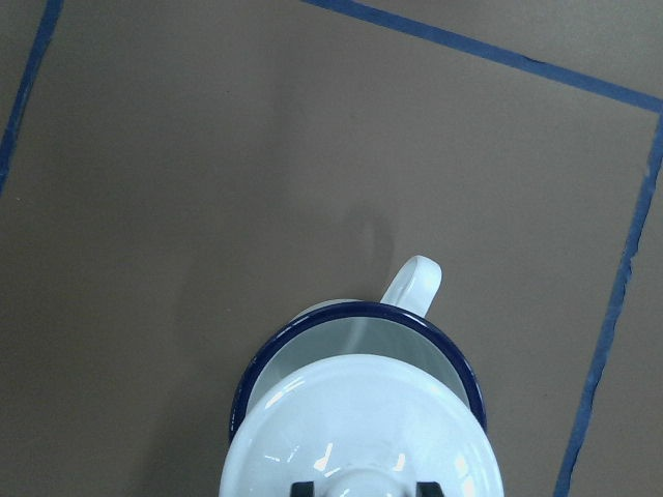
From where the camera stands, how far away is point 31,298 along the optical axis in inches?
11.63

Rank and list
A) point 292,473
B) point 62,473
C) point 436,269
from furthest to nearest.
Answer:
point 62,473 > point 436,269 > point 292,473

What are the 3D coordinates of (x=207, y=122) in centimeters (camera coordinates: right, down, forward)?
(-7.8, -8.1, 30.2)

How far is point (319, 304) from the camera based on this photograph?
0.982ft

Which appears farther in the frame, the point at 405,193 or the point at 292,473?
the point at 405,193

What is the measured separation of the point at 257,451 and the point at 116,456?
176 millimetres

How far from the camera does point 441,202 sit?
1.008 feet

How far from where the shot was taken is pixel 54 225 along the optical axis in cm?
29.7

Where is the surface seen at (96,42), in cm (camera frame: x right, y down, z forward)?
(-14.7, -13.0, 30.0)

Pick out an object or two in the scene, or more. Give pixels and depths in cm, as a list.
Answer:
- white domed lid (352,425): 16.7 cm

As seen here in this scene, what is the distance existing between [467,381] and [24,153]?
28.9cm

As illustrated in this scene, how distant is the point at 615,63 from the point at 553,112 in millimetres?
53

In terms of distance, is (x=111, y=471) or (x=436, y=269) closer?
(x=436, y=269)

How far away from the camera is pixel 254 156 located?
303mm

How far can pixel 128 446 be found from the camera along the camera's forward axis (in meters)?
0.296

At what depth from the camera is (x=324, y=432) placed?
16.7 cm

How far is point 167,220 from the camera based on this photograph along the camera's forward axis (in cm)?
29.9

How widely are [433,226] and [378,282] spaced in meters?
0.050
